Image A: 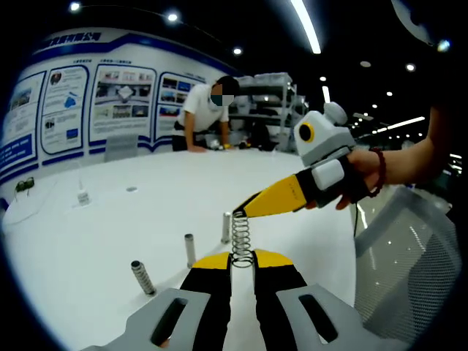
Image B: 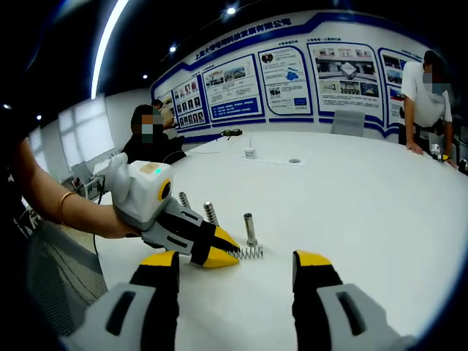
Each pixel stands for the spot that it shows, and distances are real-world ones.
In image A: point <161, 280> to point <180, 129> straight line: 149.0cm
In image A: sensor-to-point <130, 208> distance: 31.5cm
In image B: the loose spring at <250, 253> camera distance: 20.8cm
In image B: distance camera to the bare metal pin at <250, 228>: 20.6cm
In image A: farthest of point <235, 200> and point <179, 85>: point <179, 85>
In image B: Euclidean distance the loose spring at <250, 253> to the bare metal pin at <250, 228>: 4.1cm
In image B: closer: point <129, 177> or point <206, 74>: point <129, 177>
